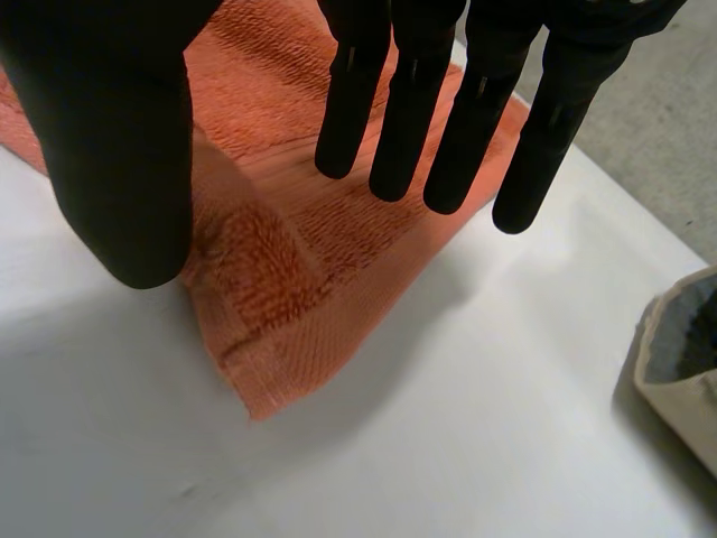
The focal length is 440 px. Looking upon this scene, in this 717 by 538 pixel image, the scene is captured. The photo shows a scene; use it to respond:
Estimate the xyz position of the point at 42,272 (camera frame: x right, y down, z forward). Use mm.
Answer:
(-71, 2, 99)

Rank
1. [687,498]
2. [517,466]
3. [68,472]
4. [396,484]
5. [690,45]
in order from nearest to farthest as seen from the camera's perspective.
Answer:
[68,472] < [396,484] < [517,466] < [687,498] < [690,45]

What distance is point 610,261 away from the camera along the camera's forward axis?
285mm

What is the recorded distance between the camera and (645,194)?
49.1cm

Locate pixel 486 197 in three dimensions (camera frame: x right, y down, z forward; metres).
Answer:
(0.072, -0.037, 0.239)

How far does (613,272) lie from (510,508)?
205 millimetres

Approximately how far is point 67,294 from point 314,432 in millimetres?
65

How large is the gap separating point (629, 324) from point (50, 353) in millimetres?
255

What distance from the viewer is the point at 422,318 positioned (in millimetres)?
154

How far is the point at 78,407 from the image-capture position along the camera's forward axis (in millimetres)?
87

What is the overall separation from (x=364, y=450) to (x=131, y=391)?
0.185 ft

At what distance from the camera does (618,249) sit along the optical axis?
1.036 feet

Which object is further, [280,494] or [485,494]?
[485,494]

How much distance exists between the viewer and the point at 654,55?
0.45 m

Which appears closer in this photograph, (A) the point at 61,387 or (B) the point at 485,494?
(A) the point at 61,387

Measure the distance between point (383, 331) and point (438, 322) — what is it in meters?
0.03

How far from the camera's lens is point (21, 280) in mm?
96

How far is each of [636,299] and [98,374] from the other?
0.29 m

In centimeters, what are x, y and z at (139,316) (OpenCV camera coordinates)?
(-5.1, 1.2, 10.4)

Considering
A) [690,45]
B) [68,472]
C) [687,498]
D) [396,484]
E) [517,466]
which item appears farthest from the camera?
[690,45]

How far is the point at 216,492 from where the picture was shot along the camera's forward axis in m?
0.09

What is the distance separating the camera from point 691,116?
0.45m

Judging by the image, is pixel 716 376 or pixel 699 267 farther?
pixel 699 267
